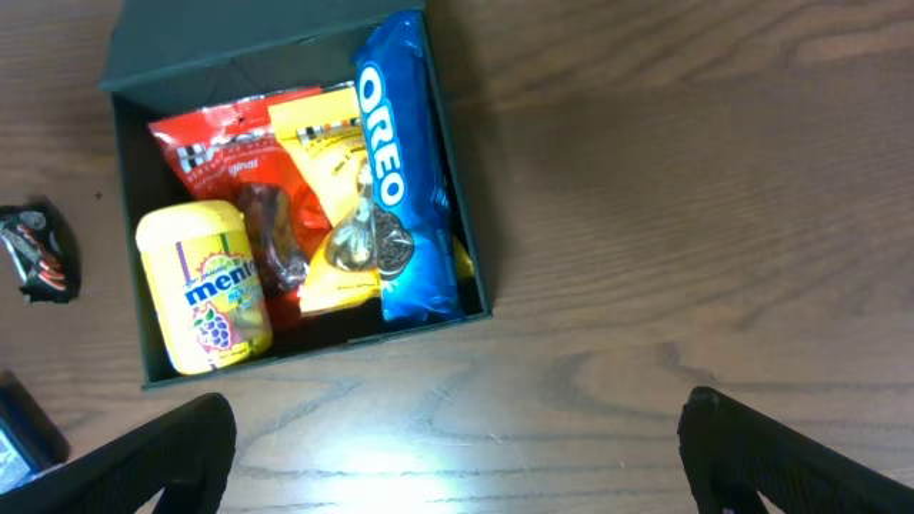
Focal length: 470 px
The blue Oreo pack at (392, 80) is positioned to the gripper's left.
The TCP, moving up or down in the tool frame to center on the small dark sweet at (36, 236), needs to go 5.5 centimeters down.
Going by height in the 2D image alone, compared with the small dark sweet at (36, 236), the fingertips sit lower.
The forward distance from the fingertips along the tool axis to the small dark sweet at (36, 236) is 23.4 centimeters.
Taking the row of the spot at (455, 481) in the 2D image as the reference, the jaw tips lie above it.
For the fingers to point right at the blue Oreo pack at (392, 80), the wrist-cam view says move up.
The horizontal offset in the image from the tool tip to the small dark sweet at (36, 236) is 30.4 centimeters to the left.
